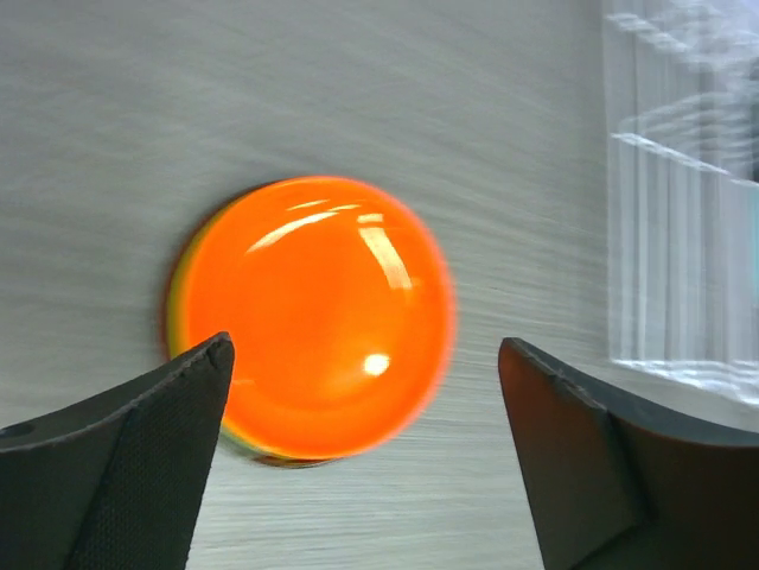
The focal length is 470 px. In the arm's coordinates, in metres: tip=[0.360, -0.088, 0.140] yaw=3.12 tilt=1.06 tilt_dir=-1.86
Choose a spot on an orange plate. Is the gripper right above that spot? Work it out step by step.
Orange plate: pixel (323, 276)
Where the gripper would land: (279, 344)
Error right in the image ≈ 0.023 m
Error up in the image ≈ 0.039 m
Image right, in the arm's axes = (cos(yaw), sin(yaw)) = (cos(3.12), sin(3.12)) = (-1.000, 0.022)
Image up, in the arm's axes = (-sin(yaw), cos(yaw)) = (-0.022, -1.000)
Move = error right × image right + error up × image up = 0.023 × (-1.000, 0.022) + 0.039 × (-0.022, -1.000) = (-0.024, -0.038) m
New position = tip + move = (0.360, -0.088) + (-0.024, -0.038) = (0.336, -0.126) m
Distance to move = √((-0.024)² + (-0.038)²) = 0.045 m
Lined up (within 0.02 m)? 0.045 ≥ 0.02, so no
